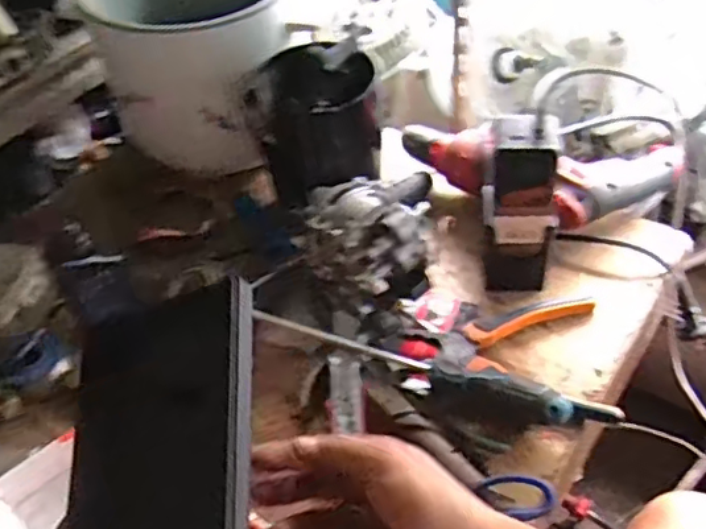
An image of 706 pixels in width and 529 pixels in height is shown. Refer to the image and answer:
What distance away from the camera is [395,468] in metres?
0.37

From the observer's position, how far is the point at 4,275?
680mm

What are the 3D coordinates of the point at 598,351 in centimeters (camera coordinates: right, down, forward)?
(21.7, 7.7, 63.9)

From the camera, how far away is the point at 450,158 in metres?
0.75

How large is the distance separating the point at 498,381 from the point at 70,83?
59.6 cm

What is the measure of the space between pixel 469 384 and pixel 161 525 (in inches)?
11.62

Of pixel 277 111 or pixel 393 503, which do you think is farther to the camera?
pixel 277 111

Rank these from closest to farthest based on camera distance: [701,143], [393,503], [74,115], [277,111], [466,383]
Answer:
[393,503], [466,383], [277,111], [701,143], [74,115]

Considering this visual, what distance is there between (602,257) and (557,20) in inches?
16.21

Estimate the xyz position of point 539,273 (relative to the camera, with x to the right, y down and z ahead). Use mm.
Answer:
(171, 8, 669)

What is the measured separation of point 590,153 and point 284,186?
369 millimetres

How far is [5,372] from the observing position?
0.64 m

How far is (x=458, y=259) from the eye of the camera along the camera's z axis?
28.30 inches

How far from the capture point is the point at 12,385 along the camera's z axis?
0.64 meters

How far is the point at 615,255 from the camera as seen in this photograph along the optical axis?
69.4cm

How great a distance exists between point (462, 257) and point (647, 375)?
270mm

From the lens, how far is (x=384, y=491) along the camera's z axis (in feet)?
1.22

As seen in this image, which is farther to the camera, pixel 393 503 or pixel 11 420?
pixel 11 420

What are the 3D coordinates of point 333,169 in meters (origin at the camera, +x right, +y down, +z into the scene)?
(-0.017, -0.093, 0.752)

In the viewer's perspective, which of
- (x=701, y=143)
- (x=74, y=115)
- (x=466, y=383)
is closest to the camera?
(x=466, y=383)

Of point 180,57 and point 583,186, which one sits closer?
point 583,186

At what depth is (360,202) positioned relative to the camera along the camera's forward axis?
0.65m

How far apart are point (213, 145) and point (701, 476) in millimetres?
603
